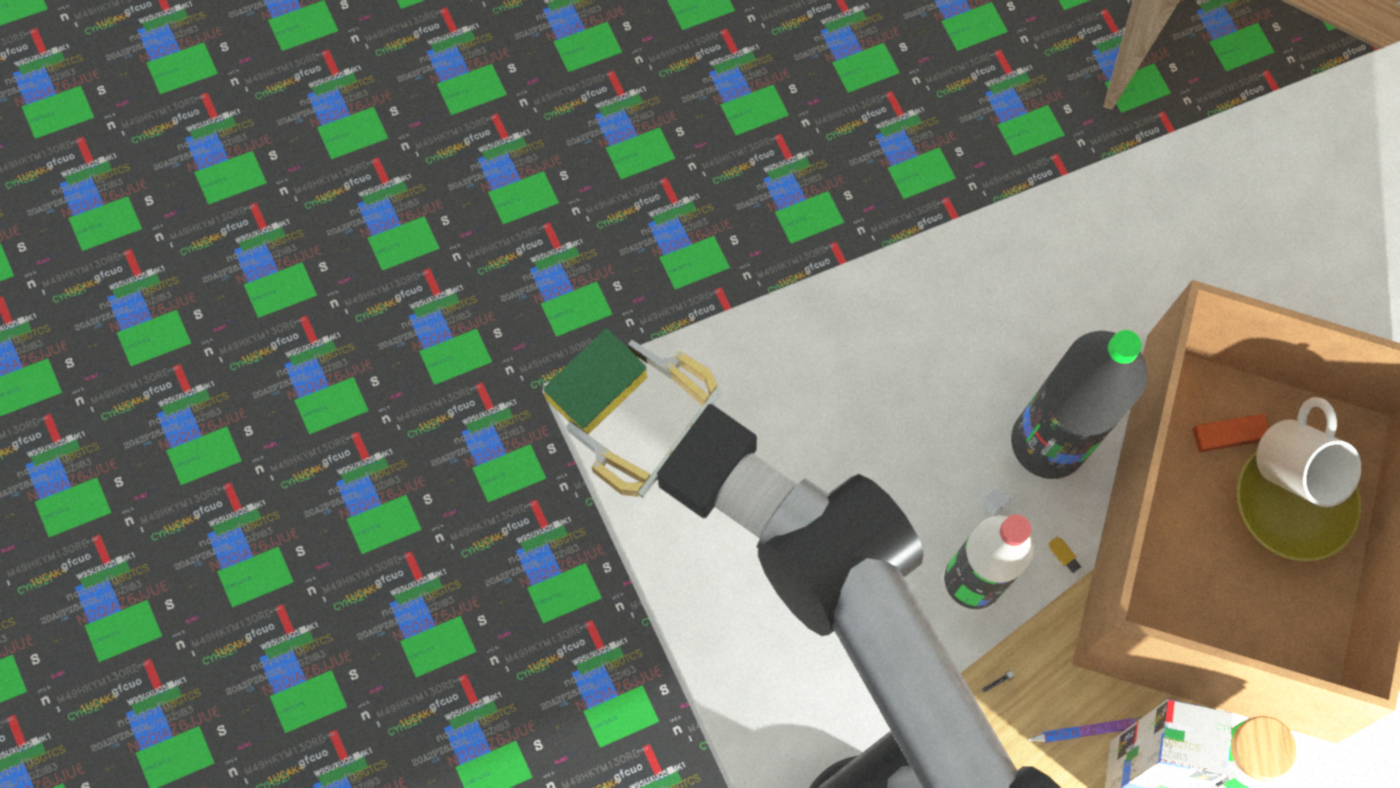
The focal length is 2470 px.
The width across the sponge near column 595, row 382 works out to 0.06 m.
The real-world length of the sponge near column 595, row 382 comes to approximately 0.09 m.
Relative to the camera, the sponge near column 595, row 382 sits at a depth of 2.40 m.
